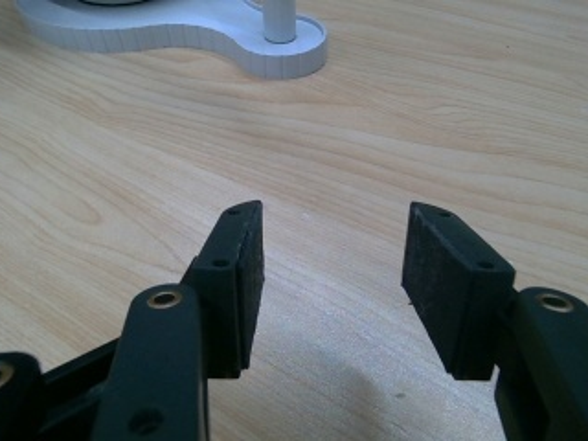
Is the camera more than 100 mm away from the point at (237, 103)? (Y/N) Answer: Y
how far away is the point at (471, 258) from the camera in this shot
(Unit: mm) A rough figure will do. Answer: 75
The point at (76, 171) closer than the point at (261, 395)? (Y/N) Answer: N
Is the point at (498, 122) in excess of 100 mm from the lens? (Y/N) Answer: Y
